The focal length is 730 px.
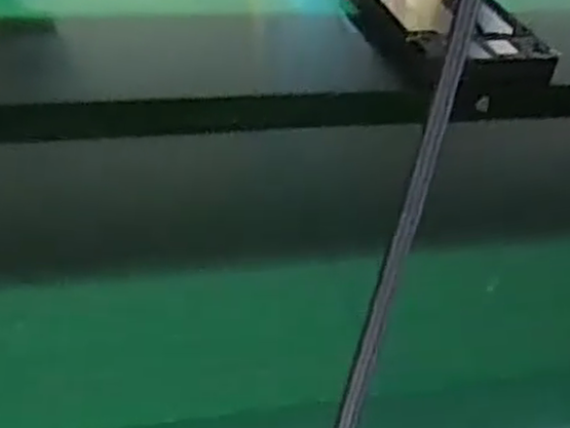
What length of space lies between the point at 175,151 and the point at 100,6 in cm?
38.7

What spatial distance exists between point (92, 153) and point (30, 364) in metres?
0.328

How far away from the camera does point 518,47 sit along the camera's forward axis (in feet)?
2.646

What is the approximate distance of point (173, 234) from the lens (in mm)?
757

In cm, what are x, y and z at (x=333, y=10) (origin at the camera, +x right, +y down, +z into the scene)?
(5.7, -24.8, 91.5)

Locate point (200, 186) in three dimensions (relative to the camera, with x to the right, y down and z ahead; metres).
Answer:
(-0.087, -0.028, 0.749)

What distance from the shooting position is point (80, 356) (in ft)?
1.446

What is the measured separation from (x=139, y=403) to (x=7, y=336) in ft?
0.335

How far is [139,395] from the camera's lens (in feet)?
1.385

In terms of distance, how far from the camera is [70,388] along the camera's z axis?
421 millimetres

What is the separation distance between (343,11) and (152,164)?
33.0 cm

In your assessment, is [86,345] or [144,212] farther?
[144,212]

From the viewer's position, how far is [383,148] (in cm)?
72.2

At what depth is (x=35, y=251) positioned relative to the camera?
2.353 feet

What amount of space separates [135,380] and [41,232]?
13.24 inches

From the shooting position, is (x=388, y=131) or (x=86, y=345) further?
(x=388, y=131)

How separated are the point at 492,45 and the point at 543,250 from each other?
0.952ft

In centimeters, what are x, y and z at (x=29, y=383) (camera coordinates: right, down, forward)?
(-15.2, 10.1, 42.0)

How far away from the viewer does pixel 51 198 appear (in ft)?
2.346

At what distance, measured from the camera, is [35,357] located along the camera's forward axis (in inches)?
17.20
